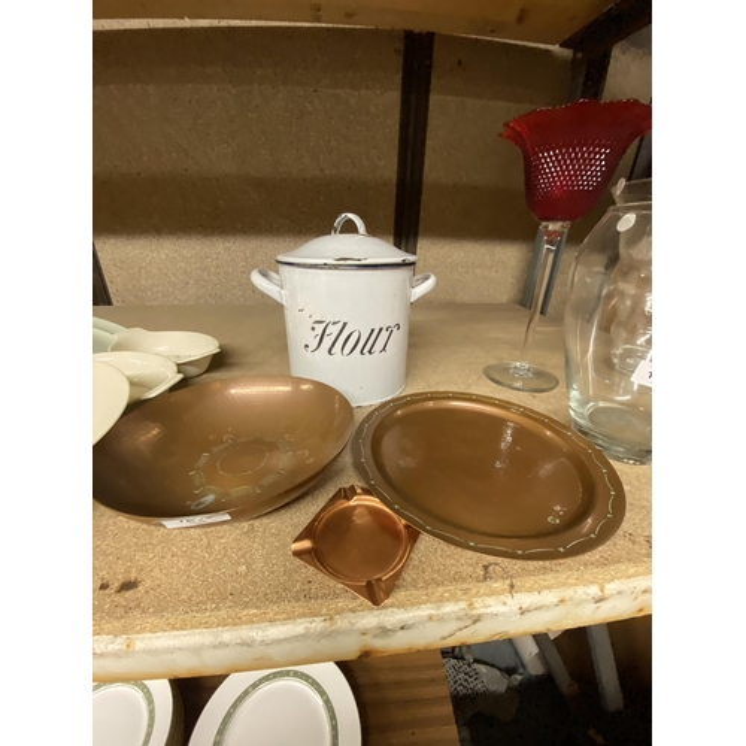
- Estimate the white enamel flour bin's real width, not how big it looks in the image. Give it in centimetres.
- roughly 19.8 centimetres
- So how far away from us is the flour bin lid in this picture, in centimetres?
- It's roughly 52.2 centimetres from the lens.
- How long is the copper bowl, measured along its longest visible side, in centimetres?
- I'd say 26.4 centimetres.
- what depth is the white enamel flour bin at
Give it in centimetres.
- I'd estimate 52.5 centimetres.
